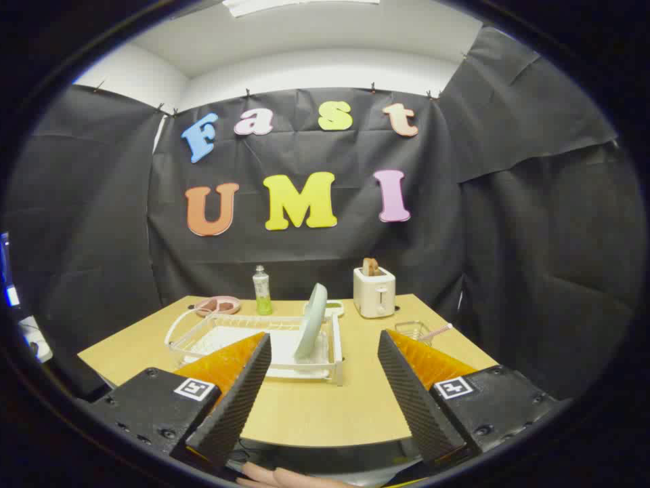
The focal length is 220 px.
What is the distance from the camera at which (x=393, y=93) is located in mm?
1021

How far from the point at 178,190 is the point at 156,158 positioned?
1.258ft

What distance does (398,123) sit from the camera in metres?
1.019

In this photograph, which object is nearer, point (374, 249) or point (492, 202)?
point (492, 202)

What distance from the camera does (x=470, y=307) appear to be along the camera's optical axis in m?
0.894

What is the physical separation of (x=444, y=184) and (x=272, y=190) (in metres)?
0.912

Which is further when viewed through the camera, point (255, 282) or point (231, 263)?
point (231, 263)

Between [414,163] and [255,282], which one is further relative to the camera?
[414,163]

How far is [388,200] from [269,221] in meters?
0.601

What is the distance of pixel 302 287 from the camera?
1.042 m

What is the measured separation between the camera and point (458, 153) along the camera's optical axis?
94.2cm

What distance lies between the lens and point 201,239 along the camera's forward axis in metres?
1.018

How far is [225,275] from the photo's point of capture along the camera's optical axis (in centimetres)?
102.7

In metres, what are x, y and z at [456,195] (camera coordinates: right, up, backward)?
(0.720, 0.310, -1.011)

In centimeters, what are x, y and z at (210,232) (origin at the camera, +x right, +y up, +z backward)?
(-59.2, 7.4, -102.3)

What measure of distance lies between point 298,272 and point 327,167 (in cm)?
62.1

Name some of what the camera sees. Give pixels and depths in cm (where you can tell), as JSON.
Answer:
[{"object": "toaster", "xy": [374, 291], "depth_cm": 71.9}, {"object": "pink dish", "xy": [217, 306], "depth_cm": 80.7}, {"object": "green bottle", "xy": [261, 291], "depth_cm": 79.3}, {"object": "small clear basket", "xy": [412, 330]}, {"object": "dish rack", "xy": [212, 339], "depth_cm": 53.0}, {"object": "pale plate", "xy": [311, 320]}]

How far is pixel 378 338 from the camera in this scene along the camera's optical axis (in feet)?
1.861
